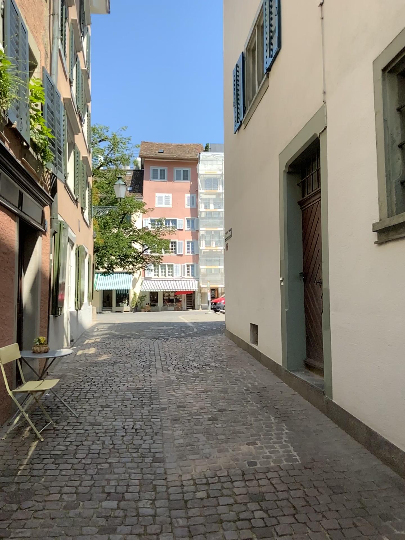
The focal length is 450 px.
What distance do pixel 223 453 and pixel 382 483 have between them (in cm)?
121

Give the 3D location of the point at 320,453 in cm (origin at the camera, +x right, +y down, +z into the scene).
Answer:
(95, 150, 364)

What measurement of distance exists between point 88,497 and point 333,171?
357 centimetres

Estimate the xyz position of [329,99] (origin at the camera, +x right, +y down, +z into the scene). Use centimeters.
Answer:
(127, -171, 456)

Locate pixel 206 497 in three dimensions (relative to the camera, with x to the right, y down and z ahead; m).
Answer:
(0.02, 1.52, 2.98)

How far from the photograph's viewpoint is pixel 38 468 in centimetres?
338

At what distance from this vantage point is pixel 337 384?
4434 millimetres

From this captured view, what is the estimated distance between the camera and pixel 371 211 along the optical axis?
3617mm

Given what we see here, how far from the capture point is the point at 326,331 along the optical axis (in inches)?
182

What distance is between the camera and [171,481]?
3.23m

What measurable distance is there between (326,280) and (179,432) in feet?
6.82

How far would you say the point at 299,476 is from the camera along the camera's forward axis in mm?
3232

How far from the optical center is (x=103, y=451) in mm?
3738

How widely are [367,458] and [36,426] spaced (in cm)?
299

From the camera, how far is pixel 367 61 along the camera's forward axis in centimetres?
370

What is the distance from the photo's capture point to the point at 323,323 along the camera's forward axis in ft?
15.4
